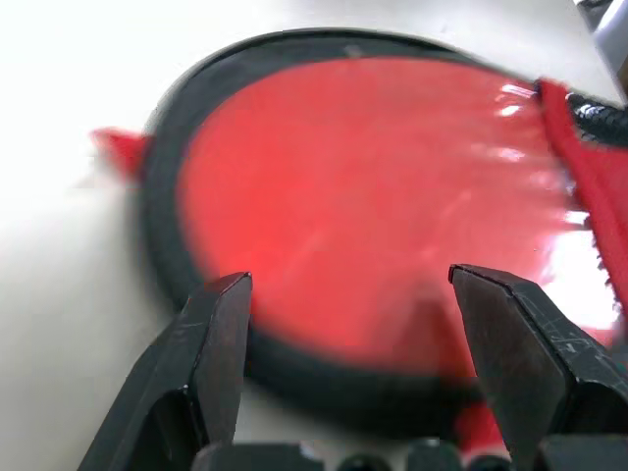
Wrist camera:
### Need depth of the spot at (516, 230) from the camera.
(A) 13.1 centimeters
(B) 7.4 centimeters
(A)

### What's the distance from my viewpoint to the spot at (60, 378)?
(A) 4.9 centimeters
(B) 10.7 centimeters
(B)

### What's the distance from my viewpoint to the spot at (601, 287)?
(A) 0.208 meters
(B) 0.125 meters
(B)

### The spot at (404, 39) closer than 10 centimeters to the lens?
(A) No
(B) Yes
(A)

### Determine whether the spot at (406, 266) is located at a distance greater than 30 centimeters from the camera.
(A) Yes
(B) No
(B)

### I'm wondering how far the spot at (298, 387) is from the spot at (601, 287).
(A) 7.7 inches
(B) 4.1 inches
(B)

